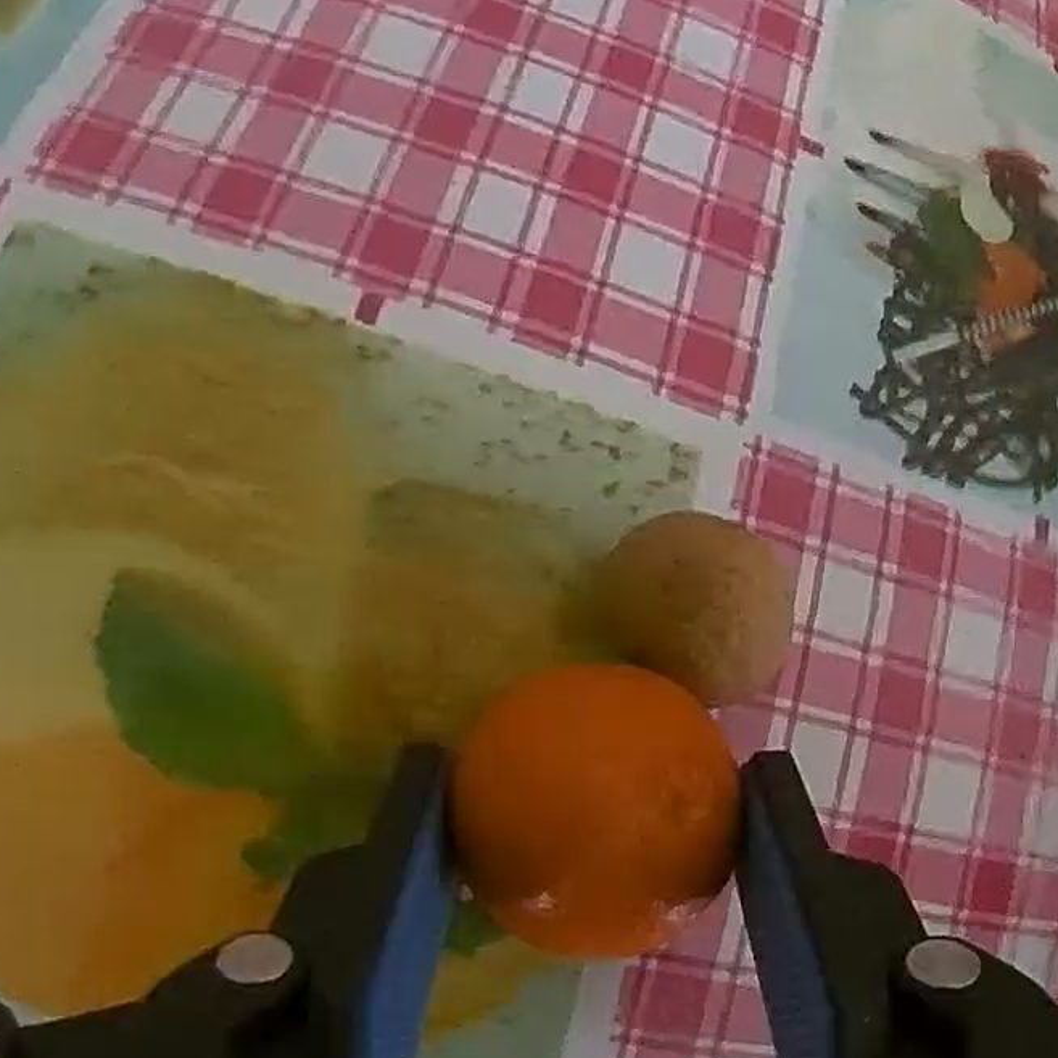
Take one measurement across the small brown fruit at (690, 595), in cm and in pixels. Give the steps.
Physical size ≈ 2.6 cm
Opposite edges: (613, 549), (786, 653)
Size in the image = √((786 − 613)² + (653 − 549)²) = 202 px
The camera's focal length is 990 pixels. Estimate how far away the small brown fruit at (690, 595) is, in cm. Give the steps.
Distance = focal length × physical size / size in the image = 990 × 2.6 / 202 = 12.7 cm
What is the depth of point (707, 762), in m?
0.106
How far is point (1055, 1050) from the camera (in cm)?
5.9
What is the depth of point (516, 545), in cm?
14.1
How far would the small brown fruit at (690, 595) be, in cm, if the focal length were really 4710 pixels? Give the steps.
Distance = focal length × physical size / size in the image = 4710 × 2.6 / 202 = 60.6 cm
